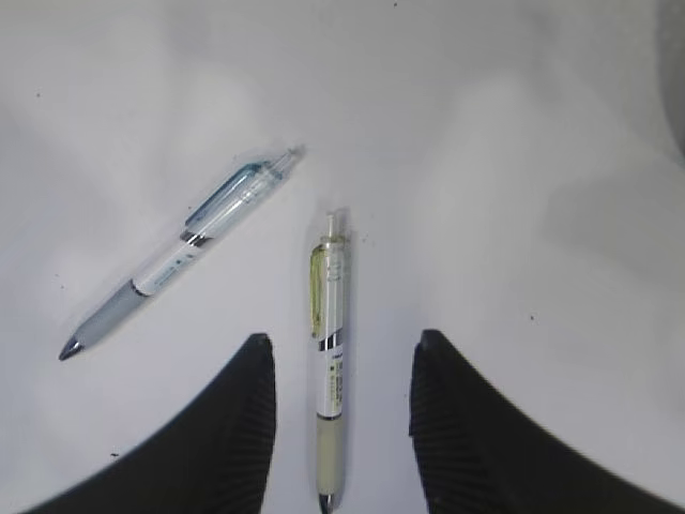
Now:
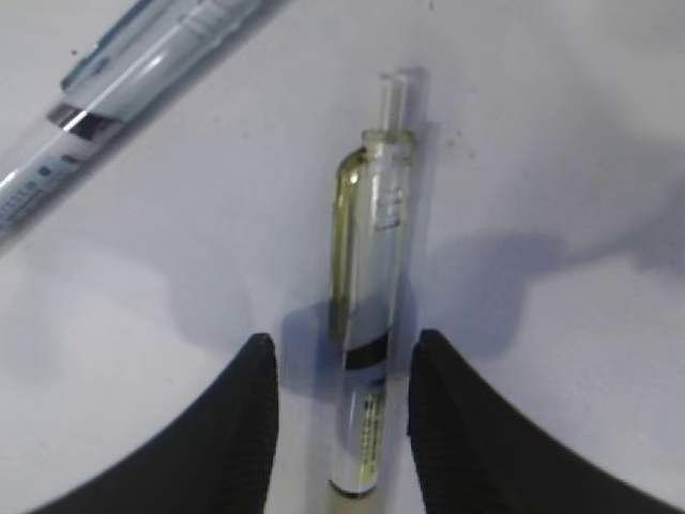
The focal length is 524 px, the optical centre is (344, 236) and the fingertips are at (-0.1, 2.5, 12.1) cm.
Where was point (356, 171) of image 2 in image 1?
[319, 255]
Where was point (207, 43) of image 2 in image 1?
[250, 204]
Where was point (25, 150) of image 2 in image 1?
[169, 252]
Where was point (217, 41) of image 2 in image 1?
[254, 202]
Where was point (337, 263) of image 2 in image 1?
[314, 298]
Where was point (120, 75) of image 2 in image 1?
[212, 218]
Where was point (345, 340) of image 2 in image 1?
[318, 336]
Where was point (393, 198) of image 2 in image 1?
[336, 266]
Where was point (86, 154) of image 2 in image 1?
[196, 253]
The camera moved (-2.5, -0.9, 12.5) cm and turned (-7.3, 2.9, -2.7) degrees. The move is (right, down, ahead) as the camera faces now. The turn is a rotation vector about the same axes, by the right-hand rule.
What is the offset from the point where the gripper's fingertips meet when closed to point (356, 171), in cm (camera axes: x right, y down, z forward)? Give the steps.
Match in image 1: (319, 255)
Lens distortion: small
Without the rotation = (319, 255) rotated by (7.3, -2.9, 2.7) degrees = (293, 186)
Disparity in x = 293 − 356 = -63 px
Pixels from centre = 293 − 344 = -51 px
Depth = (focal length × move right − pixels from centre × move ahead) ÷ disparity = (524 × (-2.5) − (-51) × 12.5) ÷ (-63) = (-1310 − (-637.5)) ÷ (-63) = -672.5 ÷ (-63) = 10.7 cm
Right of the camera = (x − centre x) × depth ÷ focal length = (356 − 344) × 10.7 ÷ 524 = 0.2 cm
Down from the camera = (y − centre y) × depth ÷ focal length = (171 − 236) × 10.7 ÷ 524 = -1.3 cm
From the fingertips = (right, down, depth) − fingertips = (0.2, -1.3, 10.7) − (-0.1, 2.5, 12.1) = (0.3, -3.8, -1.4) cm
Between the fingers? no
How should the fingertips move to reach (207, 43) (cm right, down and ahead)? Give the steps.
Match in image 1: (250, 204)
Lens distortion: small
Without the rotation = (250, 204) rotated by (7.3, -2.9, 2.7) degrees = (224, 130)
Disparity in y = 130 − 43 = 87 px
Pixels from centre = 130 − 236 = -106 px
Depth = (focal length × move down − pixels from centre × move ahead) ÷ disparity = (524 × (-0.9) − (-106) × 12.5) ÷ 87 = (-471.6 − (-1325)) ÷ 87 = 853.4 ÷ 87 = 9.8 cm
Right of the camera = (x − centre x) × depth ÷ focal length = (207 − 344) × 9.8 ÷ 524 = -2.6 cm
Down from the camera = (y − centre y) × depth ÷ focal length = (43 − 236) × 9.8 ÷ 524 = -3.6 cm
From the fingertips = (right, down, depth) − fingertips = (-2.6, -3.6, 9.8) − (-0.1, 2.5, 12.1) = (-2.5, -6.1, -2.3) cm
Between the fingers? no
